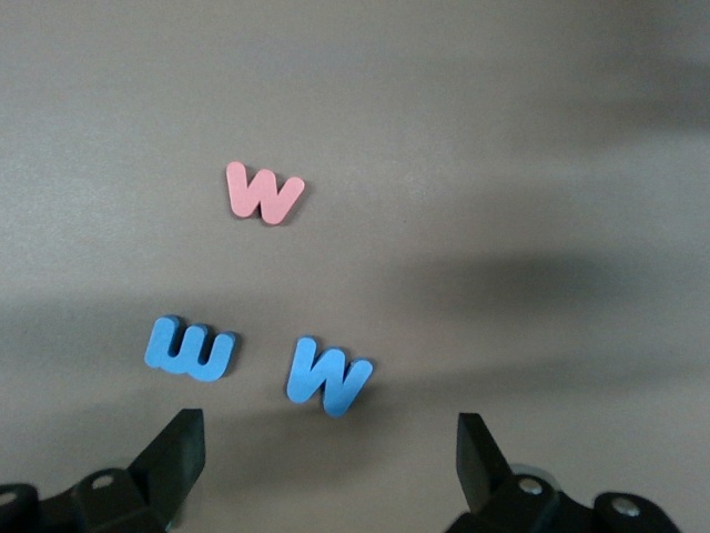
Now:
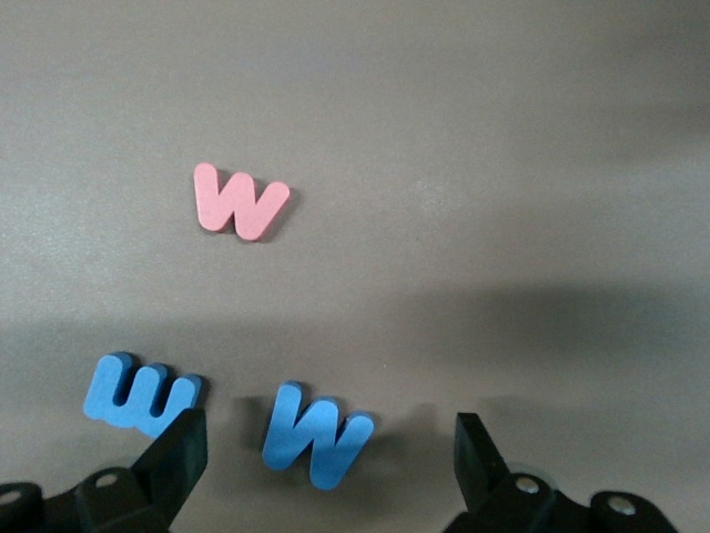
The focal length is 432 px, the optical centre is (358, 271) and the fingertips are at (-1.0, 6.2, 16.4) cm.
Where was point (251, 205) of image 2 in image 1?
[274, 196]
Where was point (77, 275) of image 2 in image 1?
[130, 254]
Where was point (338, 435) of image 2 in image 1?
[344, 376]
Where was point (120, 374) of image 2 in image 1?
[172, 332]
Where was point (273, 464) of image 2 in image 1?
[295, 398]
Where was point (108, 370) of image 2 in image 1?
[162, 329]
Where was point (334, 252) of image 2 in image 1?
[339, 233]
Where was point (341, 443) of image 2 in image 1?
[347, 381]
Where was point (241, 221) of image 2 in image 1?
[266, 209]
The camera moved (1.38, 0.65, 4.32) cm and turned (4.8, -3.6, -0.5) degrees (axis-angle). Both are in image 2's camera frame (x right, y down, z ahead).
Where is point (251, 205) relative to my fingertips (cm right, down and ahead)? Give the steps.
Match in image 1: (274, 196)
Lens distortion: small
Without the rotation = (274, 196) rotated by (-4.8, 3.6, 0.5) degrees = (303, 233)
Disparity in x = 303 - 251 = 52 px
Pixels from centre = 303 - 358 = -55 px
Depth = (focal length · move right - pixels from centre · move ahead) / disparity = (432 · 1.38 - (-55) · 4.32) / 52 = (596.16 - (-237.6)) / 52 = 833.76 / 52 = 16.0 cm
Right of the camera = (x - centre x) · depth / focal length = (251 - 358) · 16.0 / 432 = -4.0 cm
Down from the camera = (y - centre y) · depth / focal length = (205 - 271) · 16.0 / 432 = -2.4 cm
From the fingertips = (right, down, depth) - fingertips = (-4.0, -2.4, 16.0) - (-1.0, 6.2, 16.4) = (-3.0, -8.6, -0.4) cm
Would closing now pinch that exact spot? no
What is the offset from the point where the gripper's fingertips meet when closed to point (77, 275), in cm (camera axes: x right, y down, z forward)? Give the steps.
Match in image 1: (130, 254)
Lens distortion: small
Without the rotation = (130, 254) rotated by (-4.8, 3.6, 0.5) degrees = (164, 288)
Disparity in x = 164 - 77 = 87 px
Pixels from centre = 164 - 358 = -194 px
Depth = (focal length · move right - pixels from centre · move ahead) / disparity = (432 · 1.38 - (-194) · 4.32) / 87 = (596.16 - (-838.08)) / 87 = 1434.24 / 87 = 16.5 cm
Right of the camera = (x - centre x) · depth / focal length = (77 - 358) · 16.5 / 432 = -10.7 cm
Down from the camera = (y - centre y) · depth / focal length = (275 - 271) · 16.5 / 432 = 0.2 cm
From the fingertips = (right, down, depth) - fingertips = (-10.7, 0.2, 16.5) - (-1.0, 6.2, 16.4) = (-9.7, -6.0, 0.1) cm
Would closing now pinch that exact spot? no
